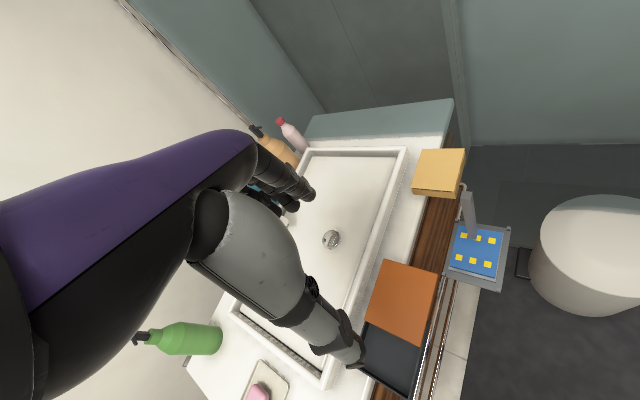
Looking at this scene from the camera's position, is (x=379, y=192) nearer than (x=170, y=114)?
Yes

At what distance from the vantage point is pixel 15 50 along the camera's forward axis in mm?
576

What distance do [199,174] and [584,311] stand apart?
130.6 cm

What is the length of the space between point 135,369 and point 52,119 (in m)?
0.84

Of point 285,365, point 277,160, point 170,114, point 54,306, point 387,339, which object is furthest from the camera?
point 170,114

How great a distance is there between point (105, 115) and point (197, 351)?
733 millimetres

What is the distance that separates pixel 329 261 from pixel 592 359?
104.6 cm

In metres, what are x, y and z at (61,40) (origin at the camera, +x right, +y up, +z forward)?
(-0.673, 0.415, 0.630)

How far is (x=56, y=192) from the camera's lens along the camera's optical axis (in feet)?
0.26

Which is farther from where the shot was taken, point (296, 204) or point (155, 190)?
point (296, 204)

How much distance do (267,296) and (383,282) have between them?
444 millimetres

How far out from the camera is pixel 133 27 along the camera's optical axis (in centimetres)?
73.6

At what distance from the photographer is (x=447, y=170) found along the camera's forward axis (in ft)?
1.89

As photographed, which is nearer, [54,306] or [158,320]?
[54,306]

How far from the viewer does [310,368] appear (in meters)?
0.54

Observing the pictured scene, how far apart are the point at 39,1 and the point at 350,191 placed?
91.6 centimetres

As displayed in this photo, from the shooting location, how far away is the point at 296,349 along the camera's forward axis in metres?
0.58

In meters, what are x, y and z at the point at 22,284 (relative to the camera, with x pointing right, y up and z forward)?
(-0.076, -0.022, 0.062)

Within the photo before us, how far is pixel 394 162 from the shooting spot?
27.05 inches

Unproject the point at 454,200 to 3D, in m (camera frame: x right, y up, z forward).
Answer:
(0.509, -0.002, 0.916)

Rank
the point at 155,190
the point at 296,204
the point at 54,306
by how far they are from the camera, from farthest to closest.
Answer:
the point at 296,204, the point at 155,190, the point at 54,306

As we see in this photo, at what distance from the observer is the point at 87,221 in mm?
75

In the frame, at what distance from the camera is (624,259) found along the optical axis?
2.062 ft
